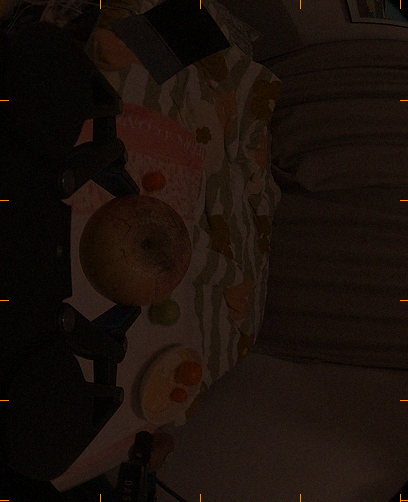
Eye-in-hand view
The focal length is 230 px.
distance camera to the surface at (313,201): 128.5 cm
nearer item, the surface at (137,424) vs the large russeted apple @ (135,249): The large russeted apple @ (135,249)
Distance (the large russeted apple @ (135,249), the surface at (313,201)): 144.4 cm
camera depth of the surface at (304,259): 140.0 cm
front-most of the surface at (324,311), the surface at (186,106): The surface at (186,106)
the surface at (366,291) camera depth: 112.2 cm
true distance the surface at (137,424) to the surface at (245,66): 140.7 cm
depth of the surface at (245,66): 85.0 cm
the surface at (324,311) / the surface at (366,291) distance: 31.1 cm
